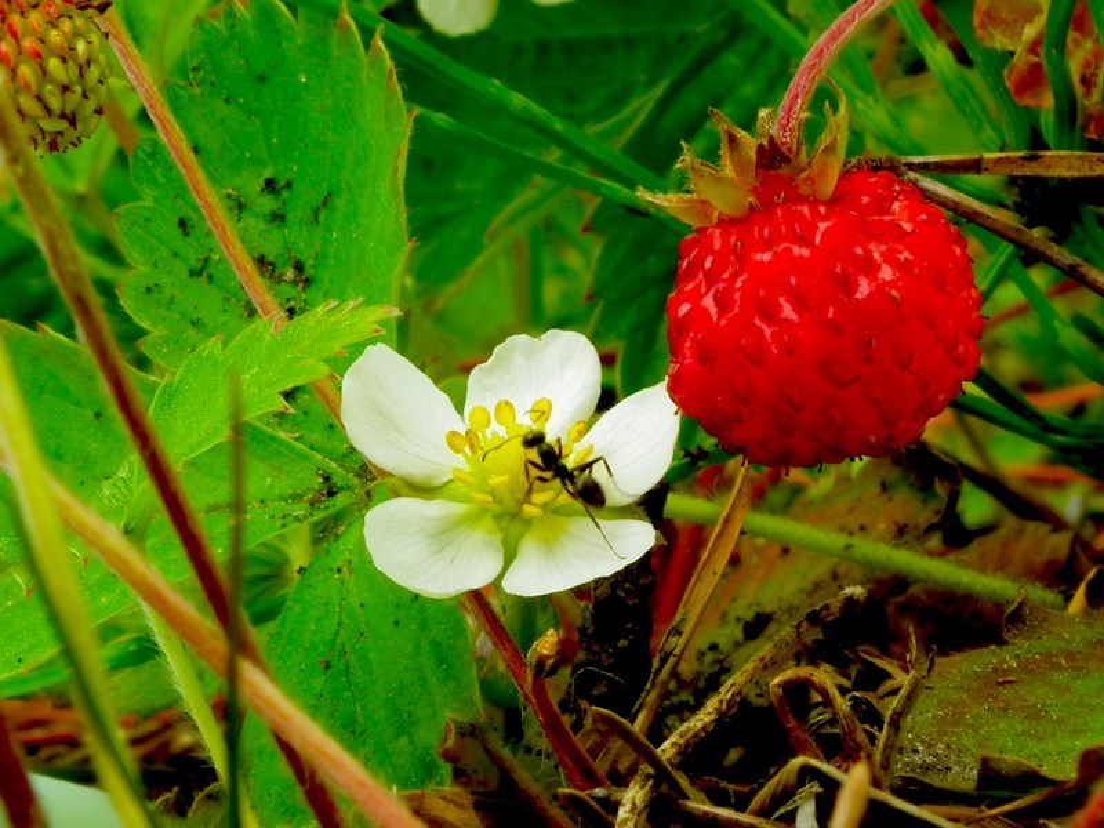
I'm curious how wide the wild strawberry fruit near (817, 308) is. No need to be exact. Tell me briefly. Close to 13 millimeters.
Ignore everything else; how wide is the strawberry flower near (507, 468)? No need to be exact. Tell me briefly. roughly 13 millimeters
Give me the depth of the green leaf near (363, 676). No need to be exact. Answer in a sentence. I'd estimate 79 millimeters.
